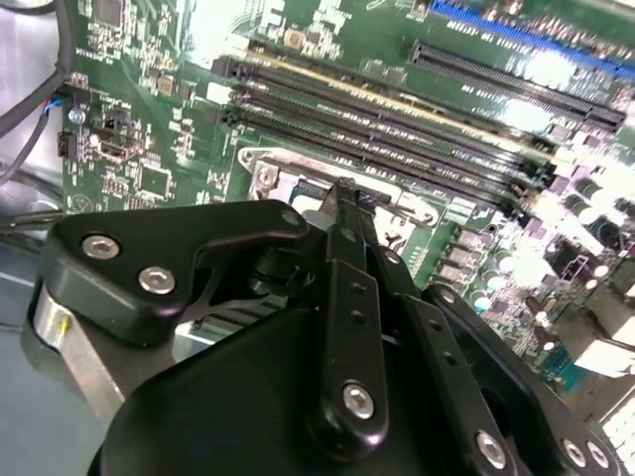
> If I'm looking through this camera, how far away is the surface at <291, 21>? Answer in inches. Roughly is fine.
6 in
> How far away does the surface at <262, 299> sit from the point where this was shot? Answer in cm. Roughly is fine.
11 cm
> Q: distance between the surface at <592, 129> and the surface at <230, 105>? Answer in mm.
155 mm
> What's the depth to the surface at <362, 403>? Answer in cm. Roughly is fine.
6 cm
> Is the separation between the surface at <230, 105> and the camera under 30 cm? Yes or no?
yes
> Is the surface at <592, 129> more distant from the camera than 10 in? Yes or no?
no
